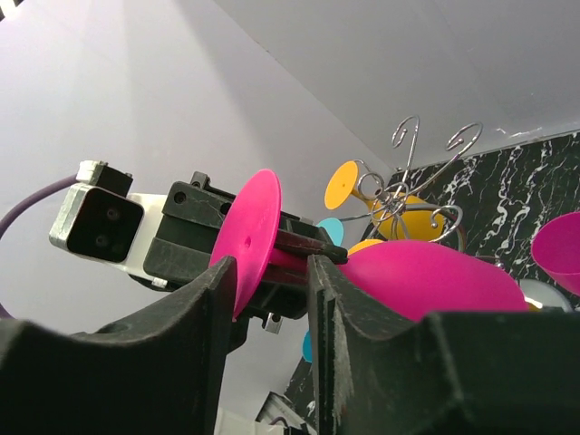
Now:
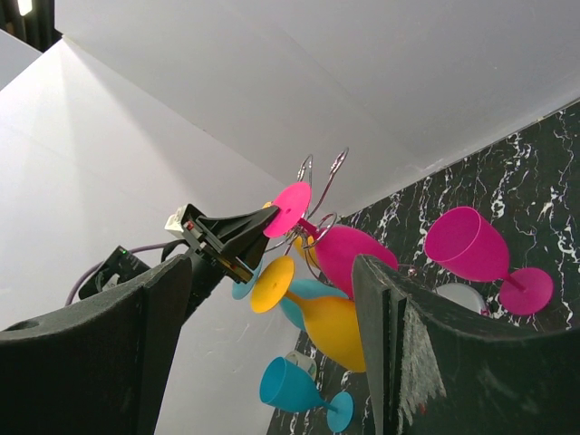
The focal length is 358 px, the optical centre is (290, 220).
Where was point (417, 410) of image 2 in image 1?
on the gripper
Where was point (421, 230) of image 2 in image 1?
[500, 208]
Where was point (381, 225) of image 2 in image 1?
[449, 190]
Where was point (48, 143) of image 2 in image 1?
[101, 48]
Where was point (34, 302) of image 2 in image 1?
hidden
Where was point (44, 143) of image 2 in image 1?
[97, 47]
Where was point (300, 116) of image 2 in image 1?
[384, 52]
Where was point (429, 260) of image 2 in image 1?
[504, 245]
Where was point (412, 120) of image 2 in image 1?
[522, 78]
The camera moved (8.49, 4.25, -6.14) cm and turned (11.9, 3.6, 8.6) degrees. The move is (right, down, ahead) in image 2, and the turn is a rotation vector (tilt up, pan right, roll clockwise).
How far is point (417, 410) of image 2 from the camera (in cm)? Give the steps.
Match in image 1: it moves with the camera, so can't triangulate
Depth ≈ 7.9 cm
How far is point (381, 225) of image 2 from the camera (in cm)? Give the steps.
Match in image 1: (449, 190)
Lens distortion: small
Without the rotation = (449, 190) rotated by (-11.9, -3.6, -8.6) degrees = (422, 243)
Shift in x = 422 − 381 = 41 px
Pixels from centre = 422 − 290 = 132 px
Depth = (focal length × move right − pixels from centre × move ahead) ÷ shift = (358 × 8.49 − 132 × (-6.14)) ÷ 41 = (3039.42 − (-810.48)) ÷ 41 = 3849.9 ÷ 41 = 93.9 cm
